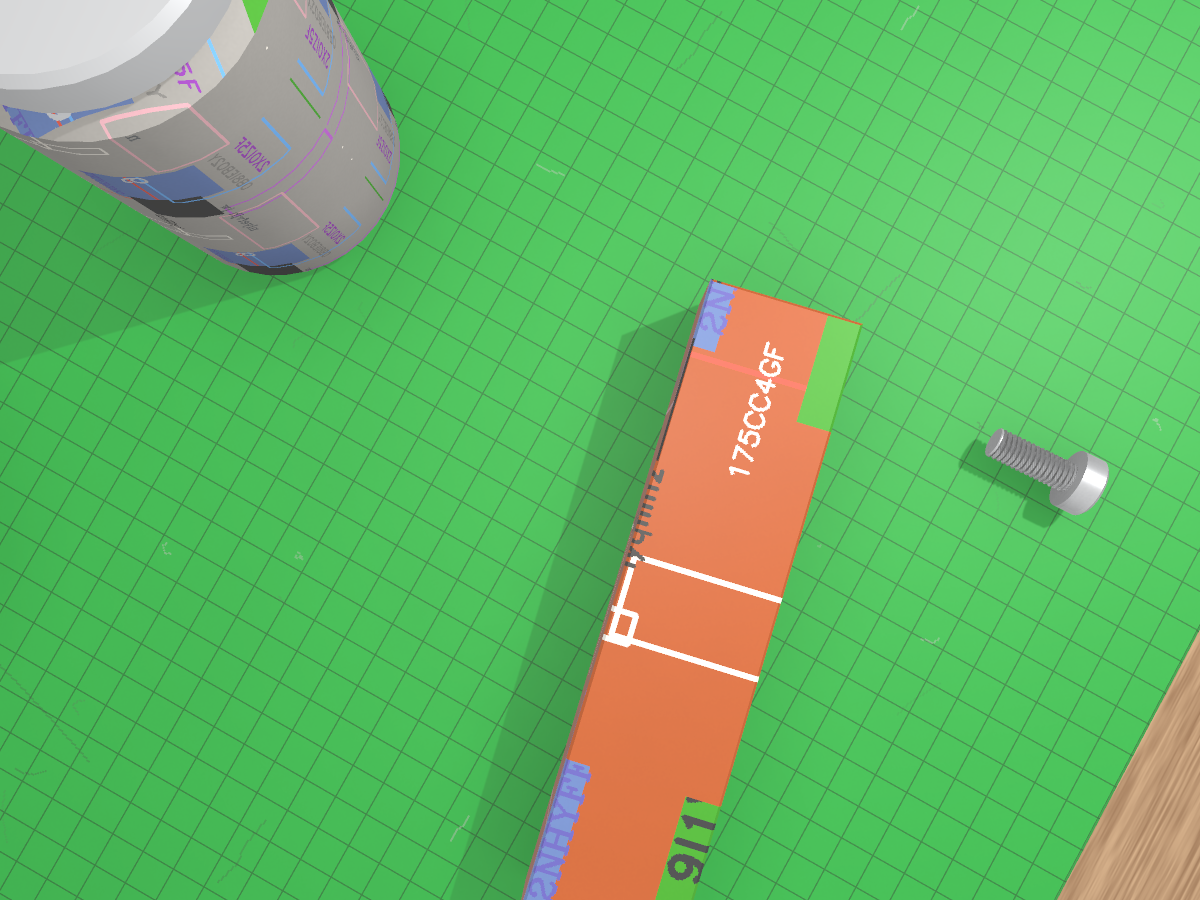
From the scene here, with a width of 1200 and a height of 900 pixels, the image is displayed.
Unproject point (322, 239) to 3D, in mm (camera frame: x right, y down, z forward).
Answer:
(-83, -63, 296)

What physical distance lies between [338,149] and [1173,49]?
0.269 meters

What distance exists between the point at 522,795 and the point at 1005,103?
27.3 centimetres

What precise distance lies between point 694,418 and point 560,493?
0.059 meters

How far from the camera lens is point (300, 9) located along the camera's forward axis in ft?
0.710

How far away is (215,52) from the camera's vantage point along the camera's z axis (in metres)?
0.196

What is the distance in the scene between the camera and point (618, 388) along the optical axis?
32.0 centimetres

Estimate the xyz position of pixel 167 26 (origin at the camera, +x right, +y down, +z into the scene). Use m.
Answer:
(-0.079, -0.077, 0.181)

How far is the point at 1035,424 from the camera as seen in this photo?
0.318 metres

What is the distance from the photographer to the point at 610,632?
0.278 meters

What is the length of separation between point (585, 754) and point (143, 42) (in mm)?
202

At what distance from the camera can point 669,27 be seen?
32.6 centimetres

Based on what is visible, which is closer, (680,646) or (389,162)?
(680,646)

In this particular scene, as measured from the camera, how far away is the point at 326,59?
0.237m

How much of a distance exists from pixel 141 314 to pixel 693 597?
201mm

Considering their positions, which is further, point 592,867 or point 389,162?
point 389,162

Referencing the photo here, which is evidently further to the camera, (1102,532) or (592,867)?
(1102,532)

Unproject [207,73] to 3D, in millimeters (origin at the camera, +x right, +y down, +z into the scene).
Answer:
(-78, -75, 197)

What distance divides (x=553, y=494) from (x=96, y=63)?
0.180 m

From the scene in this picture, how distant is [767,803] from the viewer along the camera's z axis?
313mm

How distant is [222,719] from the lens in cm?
31.6
